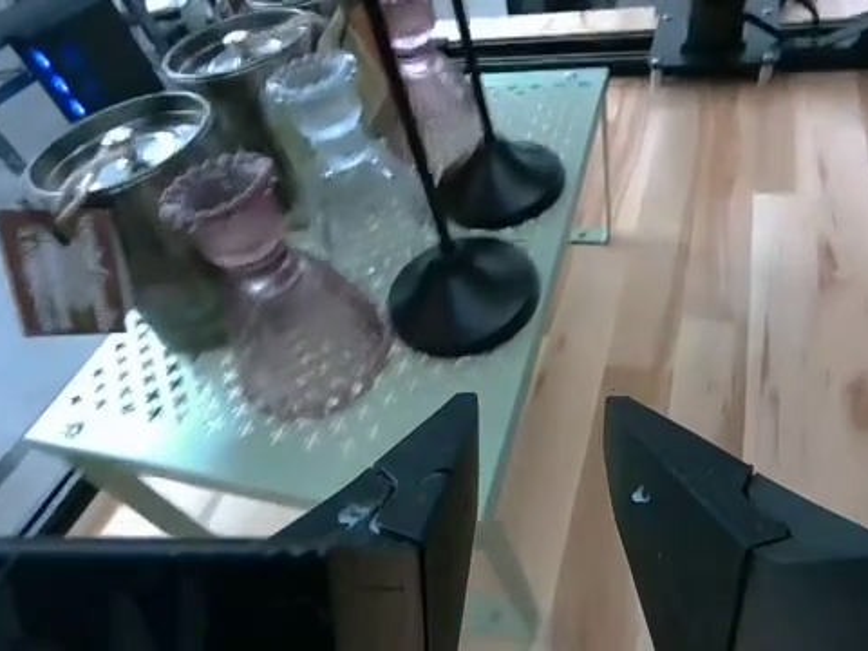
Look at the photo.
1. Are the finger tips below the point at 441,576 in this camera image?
No.
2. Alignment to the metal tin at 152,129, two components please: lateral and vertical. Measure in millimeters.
The move is 151 mm to the left and 52 mm up.
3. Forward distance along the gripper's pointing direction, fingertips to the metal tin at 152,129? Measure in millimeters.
160 mm.
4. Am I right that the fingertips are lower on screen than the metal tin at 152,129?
Yes.
